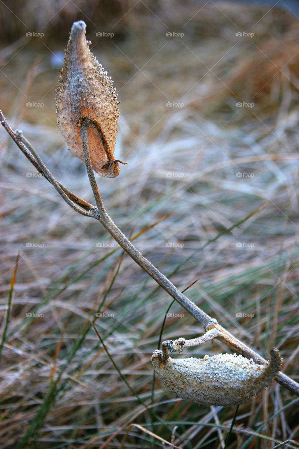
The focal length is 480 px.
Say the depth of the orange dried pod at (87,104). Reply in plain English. The distance between the camera and the orange dried pod at (87,104) comes out to 284 mm.
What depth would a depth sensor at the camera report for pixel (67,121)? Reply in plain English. In camera coordinates, pixel (67,121) has a depth of 291 mm.
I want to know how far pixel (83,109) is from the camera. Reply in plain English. The z-distance from the camera to pixel (83,109) is 285 mm.
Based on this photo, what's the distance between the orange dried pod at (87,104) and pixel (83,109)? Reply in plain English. The distance separating the orange dried pod at (87,104) and pixel (83,109) is roughly 4 mm.
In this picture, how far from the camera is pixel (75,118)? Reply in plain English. Measured from the camera, pixel (75,118) is 288 mm away.
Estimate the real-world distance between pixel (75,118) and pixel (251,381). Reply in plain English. The direct distance between pixel (75,118) and pixel (251,381) works out to 185 mm.
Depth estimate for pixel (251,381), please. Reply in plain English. Pixel (251,381) has a depth from the camera of 276 mm.
